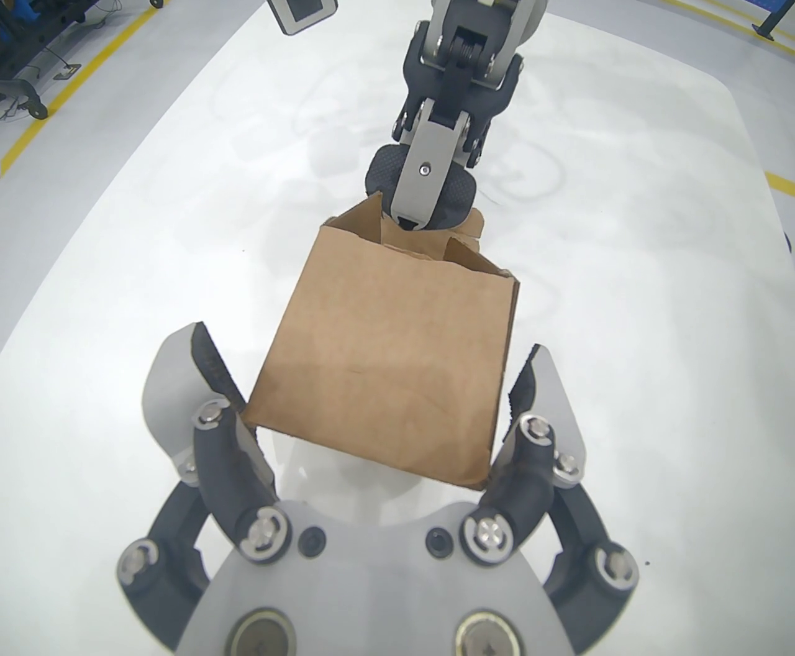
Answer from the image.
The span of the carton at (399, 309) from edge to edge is 8 centimeters.
